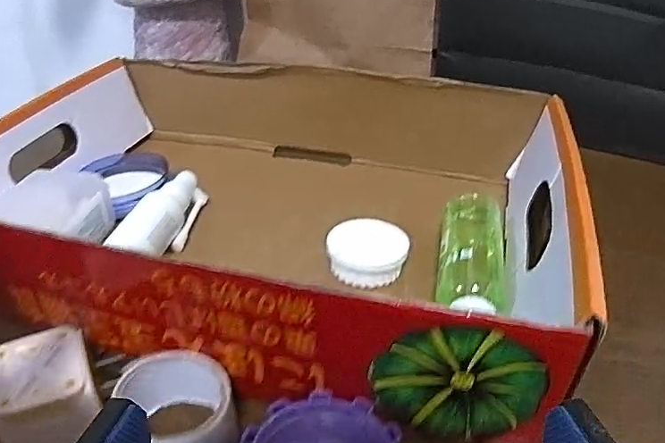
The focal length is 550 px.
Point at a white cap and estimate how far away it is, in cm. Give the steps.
Pixel: (367, 250)
Endpoints: (325, 252), (409, 256)
Apparent span = √((409 - 325)² + (256 - 252)²) = 84 px
Physical span ≈ 4.1 cm
Distance = focal length × physical span / apparent span = 550 × 4.1 / 84 = 26.8 cm
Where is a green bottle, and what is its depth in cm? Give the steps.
Pixel: (473, 248)
Endpoints: (438, 248), (505, 255)
Apparent span = √((505 - 438)² + (255 - 248)²) = 67 px
Physical span ≈ 3.2 cm
Distance = focal length × physical span / apparent span = 550 × 3.2 / 67 = 26.3 cm
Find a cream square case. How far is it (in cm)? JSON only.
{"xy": [41, 391], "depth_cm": 16.9}
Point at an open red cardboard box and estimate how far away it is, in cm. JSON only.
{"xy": [196, 311], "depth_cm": 18.5}
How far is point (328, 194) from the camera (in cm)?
34.9
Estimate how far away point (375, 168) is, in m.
0.38
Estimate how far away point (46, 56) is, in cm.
68.1
